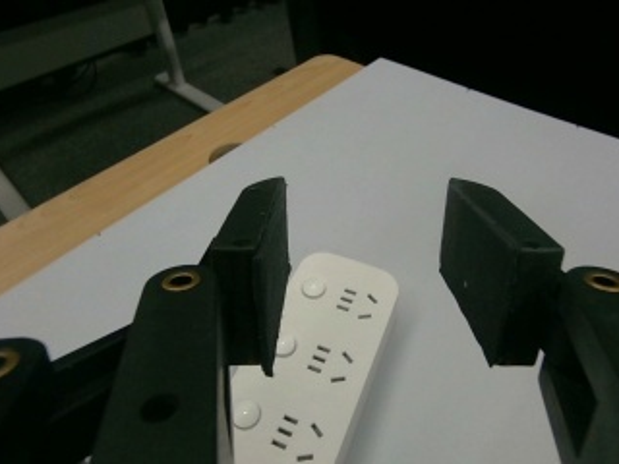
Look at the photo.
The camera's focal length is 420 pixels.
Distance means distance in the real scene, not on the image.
spatial distance the point at x=569, y=331 to the point at x=490, y=329: 18 mm
depth order the point at x=223, y=215 vs the power strip @ x=314, y=377 - farther: the point at x=223, y=215
